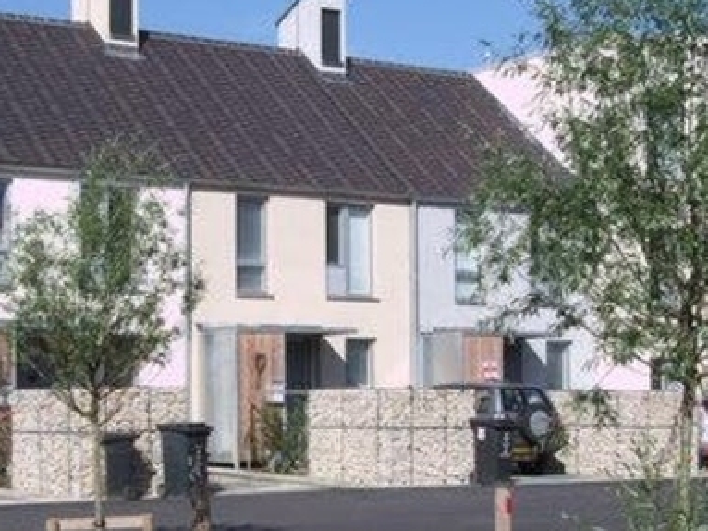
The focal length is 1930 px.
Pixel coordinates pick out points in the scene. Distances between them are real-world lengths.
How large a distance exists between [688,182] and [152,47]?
31.1 meters

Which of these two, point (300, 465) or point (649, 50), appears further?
point (300, 465)

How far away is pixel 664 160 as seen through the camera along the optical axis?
495 inches

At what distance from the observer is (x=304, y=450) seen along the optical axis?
34.8m

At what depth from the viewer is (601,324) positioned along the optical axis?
42.3 feet

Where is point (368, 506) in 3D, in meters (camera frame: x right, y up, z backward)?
(0.20, -3.29, -26.48)

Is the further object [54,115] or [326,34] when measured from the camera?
[326,34]

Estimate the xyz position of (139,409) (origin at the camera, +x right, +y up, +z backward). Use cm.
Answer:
(-326, -220, -2923)

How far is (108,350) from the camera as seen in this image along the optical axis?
1804 cm

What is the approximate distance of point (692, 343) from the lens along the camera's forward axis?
12601mm

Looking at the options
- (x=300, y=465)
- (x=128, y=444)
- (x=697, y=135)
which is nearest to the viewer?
(x=697, y=135)

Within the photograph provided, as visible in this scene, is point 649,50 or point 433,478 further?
point 433,478

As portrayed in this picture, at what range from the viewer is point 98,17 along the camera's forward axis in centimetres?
4176

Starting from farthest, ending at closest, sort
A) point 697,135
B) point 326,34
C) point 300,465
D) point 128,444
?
point 326,34
point 300,465
point 128,444
point 697,135

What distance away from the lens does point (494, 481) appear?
3146 centimetres

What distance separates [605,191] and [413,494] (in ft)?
56.0

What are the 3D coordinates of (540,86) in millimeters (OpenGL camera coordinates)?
(1256, 1210, -13126)

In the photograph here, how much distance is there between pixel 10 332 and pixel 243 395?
17.5 m

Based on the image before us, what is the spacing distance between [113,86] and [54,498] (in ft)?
45.2

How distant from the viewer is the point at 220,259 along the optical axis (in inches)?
1480

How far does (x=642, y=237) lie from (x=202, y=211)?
83.4 ft

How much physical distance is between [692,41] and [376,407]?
65.7 ft

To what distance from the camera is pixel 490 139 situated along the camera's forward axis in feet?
47.9
